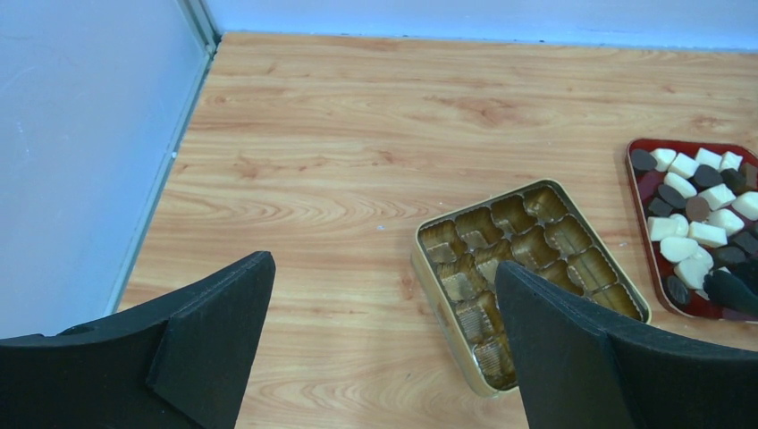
[request] Swinging the camera to the right, is the glossy red tray at pixel (701, 308) lost from view earlier or later than the middle of the current shot?
[reply] later
[request] If one sentence says the gold tin at pixel (527, 227) is not left of centre and another says the gold tin at pixel (527, 227) is not right of centre, which sentence is wrong, the second or the first?
[reply] the second
